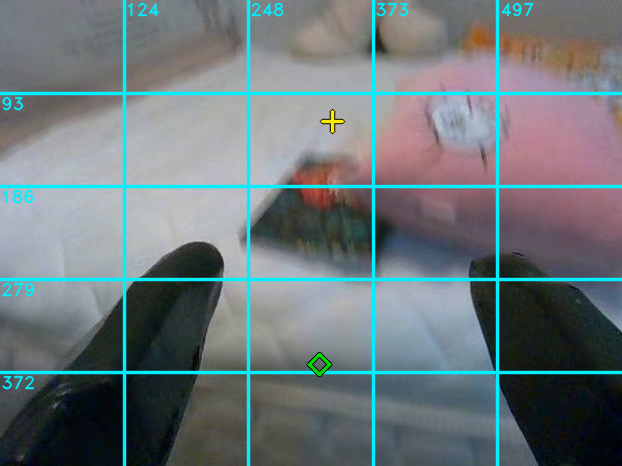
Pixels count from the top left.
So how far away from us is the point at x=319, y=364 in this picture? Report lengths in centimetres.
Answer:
About 34 cm.
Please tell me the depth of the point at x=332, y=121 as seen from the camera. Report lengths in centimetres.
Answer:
About 70 cm.
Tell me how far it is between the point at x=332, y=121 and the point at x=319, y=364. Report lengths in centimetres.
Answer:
About 47 cm.
